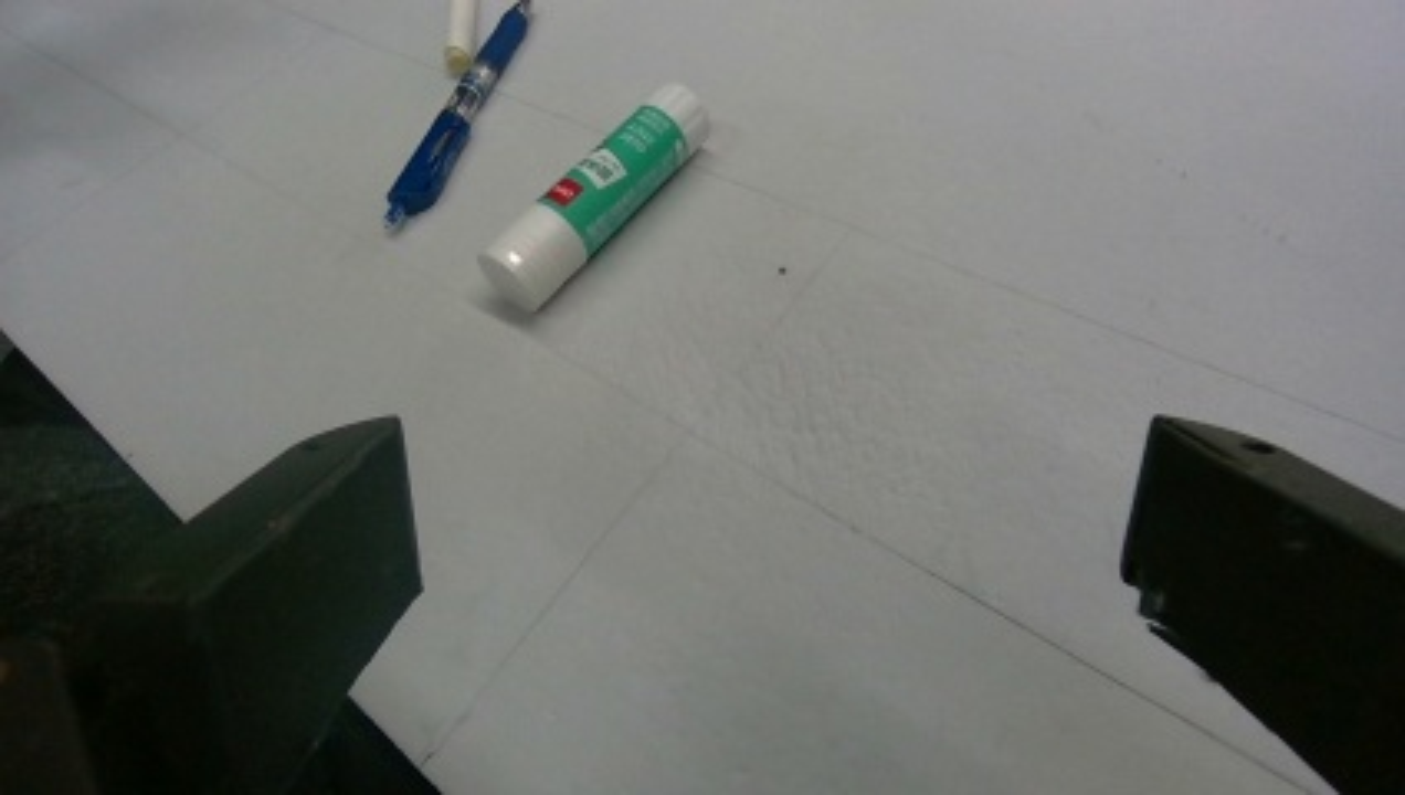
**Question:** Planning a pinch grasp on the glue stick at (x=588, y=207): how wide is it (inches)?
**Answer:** 0.9 inches

